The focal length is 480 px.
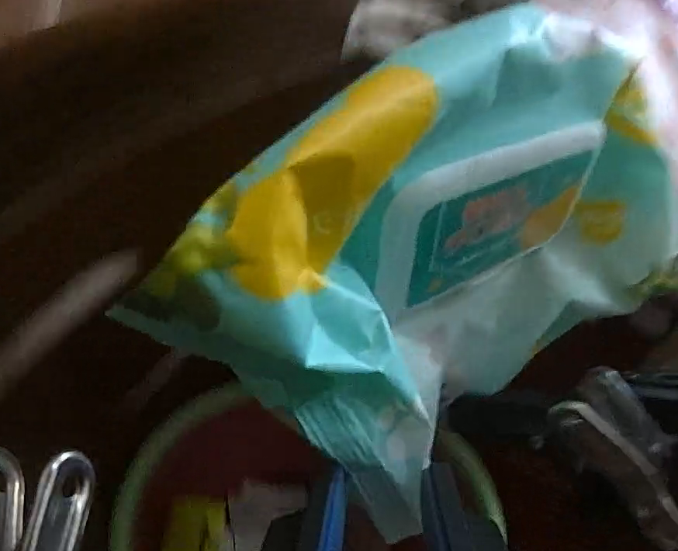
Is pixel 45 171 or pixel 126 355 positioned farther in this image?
pixel 126 355

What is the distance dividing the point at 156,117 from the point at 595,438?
17.3 cm

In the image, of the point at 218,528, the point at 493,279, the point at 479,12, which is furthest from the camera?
the point at 479,12

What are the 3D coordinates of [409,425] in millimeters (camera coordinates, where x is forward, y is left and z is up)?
(117, -18, -38)

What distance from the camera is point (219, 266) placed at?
0.09 m

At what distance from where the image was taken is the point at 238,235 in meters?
0.09

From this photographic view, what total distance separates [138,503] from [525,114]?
272mm

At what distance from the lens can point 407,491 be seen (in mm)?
115

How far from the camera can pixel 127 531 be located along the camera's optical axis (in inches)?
8.67

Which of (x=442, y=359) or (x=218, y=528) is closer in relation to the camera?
(x=442, y=359)

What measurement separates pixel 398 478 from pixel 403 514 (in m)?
0.01

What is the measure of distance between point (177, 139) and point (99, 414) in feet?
0.50

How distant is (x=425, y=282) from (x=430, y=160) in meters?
0.03

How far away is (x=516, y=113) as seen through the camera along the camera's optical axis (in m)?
0.12

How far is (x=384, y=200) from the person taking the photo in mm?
110

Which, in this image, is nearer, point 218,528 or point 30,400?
point 30,400

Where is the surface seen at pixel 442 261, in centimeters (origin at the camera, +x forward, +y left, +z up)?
(12.7, -2.8, 0.4)

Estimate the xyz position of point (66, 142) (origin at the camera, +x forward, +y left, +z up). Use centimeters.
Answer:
(12.9, 8.6, 4.5)

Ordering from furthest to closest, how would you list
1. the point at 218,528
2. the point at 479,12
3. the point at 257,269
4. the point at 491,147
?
1. the point at 479,12
2. the point at 218,528
3. the point at 491,147
4. the point at 257,269

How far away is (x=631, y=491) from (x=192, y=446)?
0.28 meters

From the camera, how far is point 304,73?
0.24m

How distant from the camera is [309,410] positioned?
113 mm

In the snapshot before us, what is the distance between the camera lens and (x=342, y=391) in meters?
0.11
